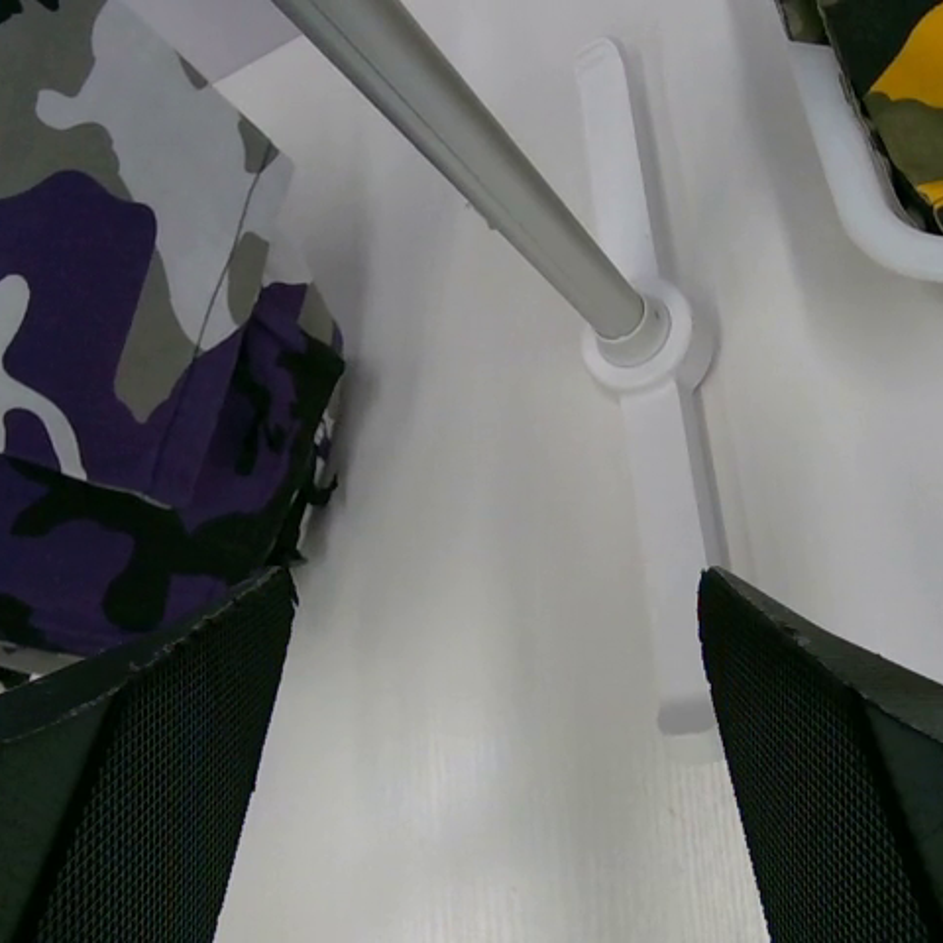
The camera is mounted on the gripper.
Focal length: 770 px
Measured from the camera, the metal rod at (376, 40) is 19.1 cm away.
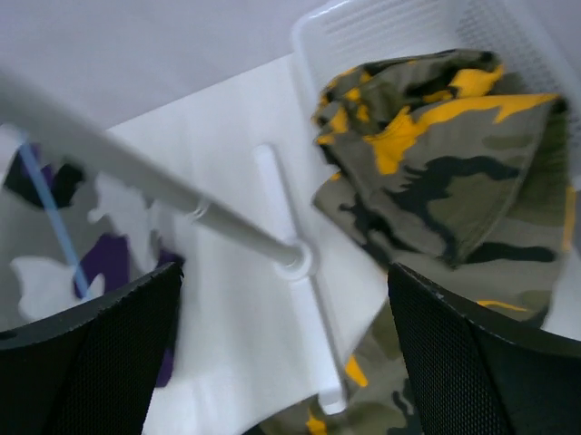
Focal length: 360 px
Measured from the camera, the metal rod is 13.9 cm away.
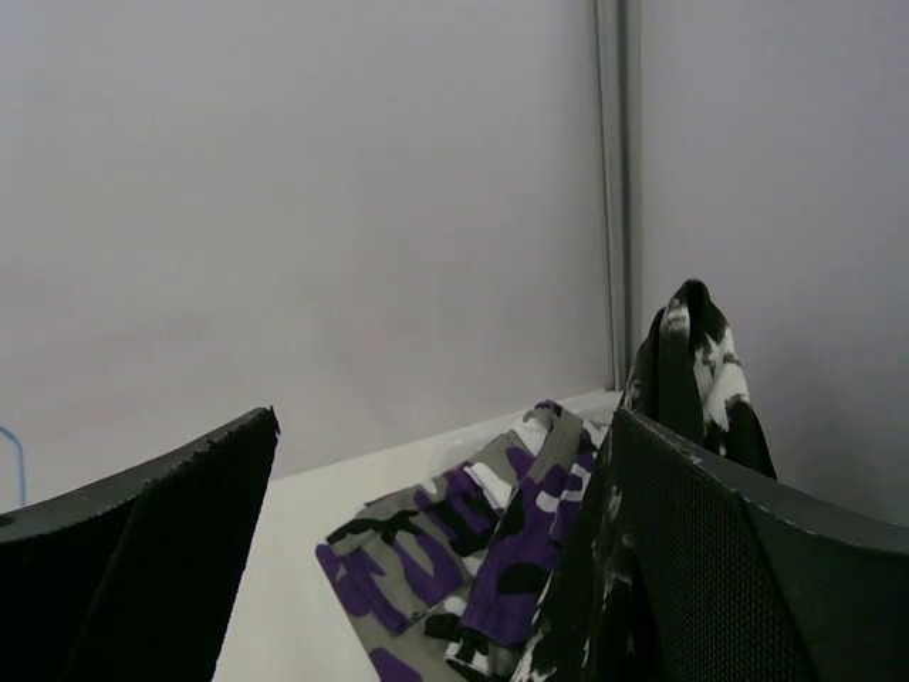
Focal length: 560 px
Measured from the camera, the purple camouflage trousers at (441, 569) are 42.9 cm away.
